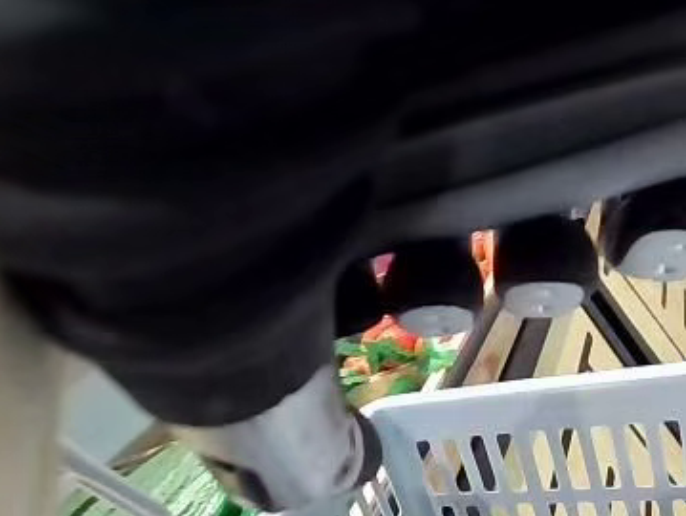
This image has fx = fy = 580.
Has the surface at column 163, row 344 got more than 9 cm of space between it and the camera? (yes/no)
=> No.
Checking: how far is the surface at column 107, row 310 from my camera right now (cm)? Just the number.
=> 6.9
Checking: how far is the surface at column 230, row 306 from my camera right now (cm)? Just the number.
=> 6.8
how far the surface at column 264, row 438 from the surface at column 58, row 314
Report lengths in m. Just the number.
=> 0.032
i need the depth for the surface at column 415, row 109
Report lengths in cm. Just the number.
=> 7.4
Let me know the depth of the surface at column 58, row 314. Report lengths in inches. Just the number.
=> 2.8
